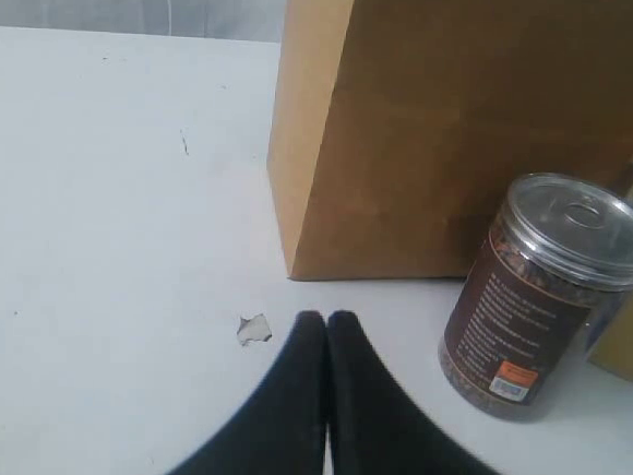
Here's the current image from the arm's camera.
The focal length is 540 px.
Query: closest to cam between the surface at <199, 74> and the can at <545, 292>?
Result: can at <545, 292>
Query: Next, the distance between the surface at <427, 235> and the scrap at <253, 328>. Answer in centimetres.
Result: 12.6
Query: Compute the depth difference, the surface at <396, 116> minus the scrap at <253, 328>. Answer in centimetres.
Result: -4.7
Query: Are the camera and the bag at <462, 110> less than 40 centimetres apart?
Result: Yep.
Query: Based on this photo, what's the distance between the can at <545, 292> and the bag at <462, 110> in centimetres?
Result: 10.3
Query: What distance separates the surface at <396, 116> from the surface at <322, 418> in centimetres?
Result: 22.3
